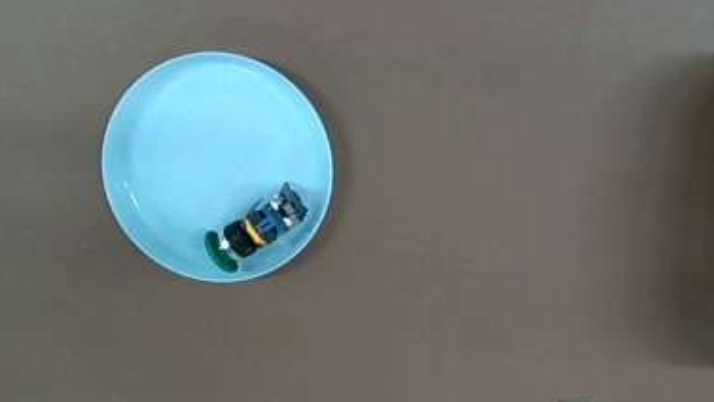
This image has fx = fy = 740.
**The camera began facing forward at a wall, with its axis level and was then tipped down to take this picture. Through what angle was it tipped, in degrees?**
approximately 76 degrees

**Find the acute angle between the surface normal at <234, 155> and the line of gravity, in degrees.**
approximately 0 degrees

